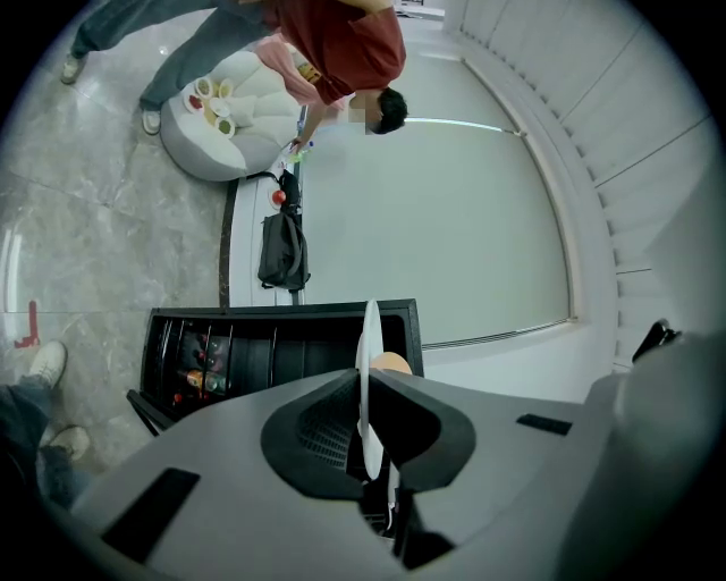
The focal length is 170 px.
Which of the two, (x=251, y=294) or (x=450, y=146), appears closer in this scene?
(x=251, y=294)

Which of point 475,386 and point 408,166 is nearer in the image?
point 475,386

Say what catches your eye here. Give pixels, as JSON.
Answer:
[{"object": "plate", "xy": [371, 340]}]

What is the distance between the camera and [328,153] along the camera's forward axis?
3.631 ft

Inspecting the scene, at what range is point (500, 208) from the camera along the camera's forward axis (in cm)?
97.9

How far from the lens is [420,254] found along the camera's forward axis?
1.015 m

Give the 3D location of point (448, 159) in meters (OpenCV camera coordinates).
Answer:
(0.642, -0.954, 1.024)

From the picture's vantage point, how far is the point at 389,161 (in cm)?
105.9

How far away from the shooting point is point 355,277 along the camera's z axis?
1.042 meters

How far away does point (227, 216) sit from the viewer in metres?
0.918

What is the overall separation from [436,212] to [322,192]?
2.561 feet

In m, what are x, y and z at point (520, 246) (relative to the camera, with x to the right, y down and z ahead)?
(1.129, -0.291, 0.957)

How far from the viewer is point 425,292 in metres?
1.003

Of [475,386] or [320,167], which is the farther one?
[320,167]

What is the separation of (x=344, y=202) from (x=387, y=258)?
476 millimetres

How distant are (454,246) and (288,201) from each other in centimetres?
110.4

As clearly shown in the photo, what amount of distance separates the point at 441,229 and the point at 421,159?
1.862 feet

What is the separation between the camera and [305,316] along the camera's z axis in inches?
14.86
